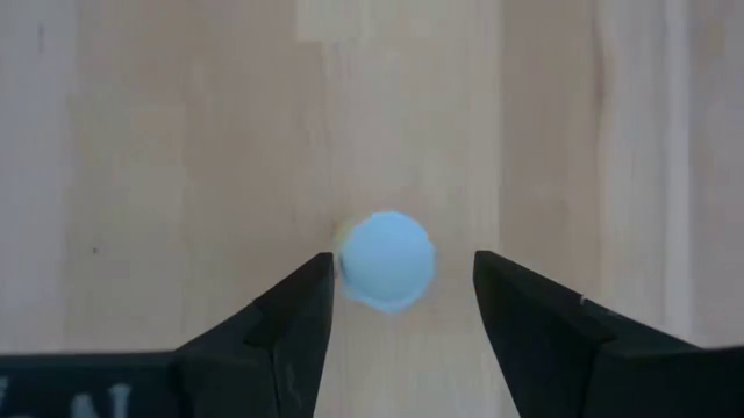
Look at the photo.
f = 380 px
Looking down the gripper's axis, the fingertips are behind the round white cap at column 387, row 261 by 1 cm.
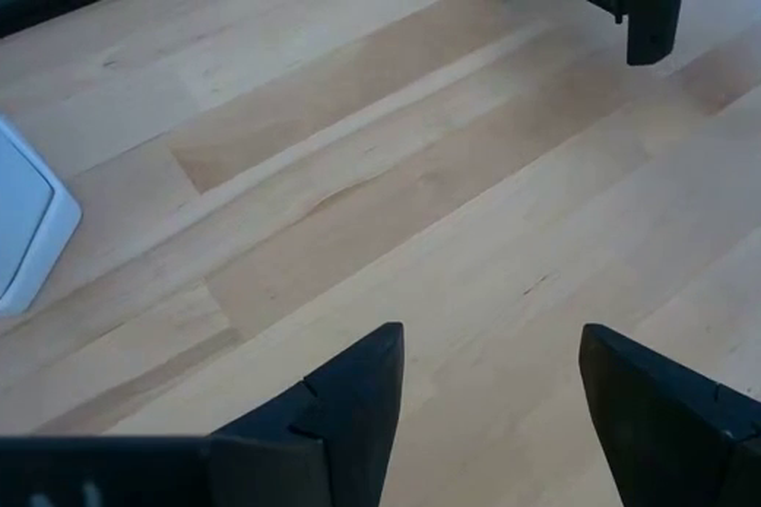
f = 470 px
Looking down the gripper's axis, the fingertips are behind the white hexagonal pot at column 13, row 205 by 14 cm.
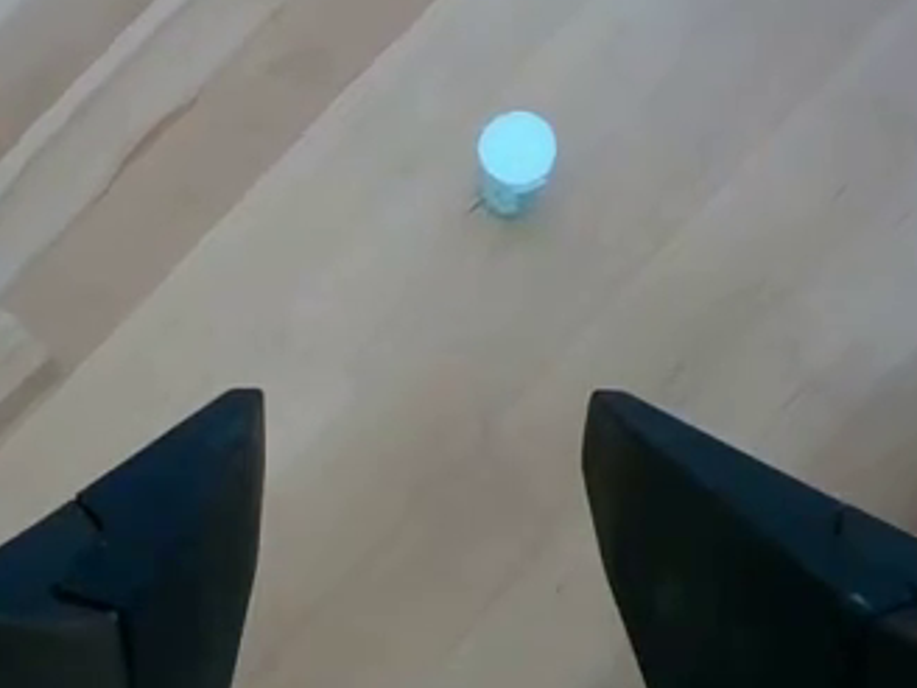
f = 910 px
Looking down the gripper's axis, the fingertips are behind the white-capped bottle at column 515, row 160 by 21 cm.
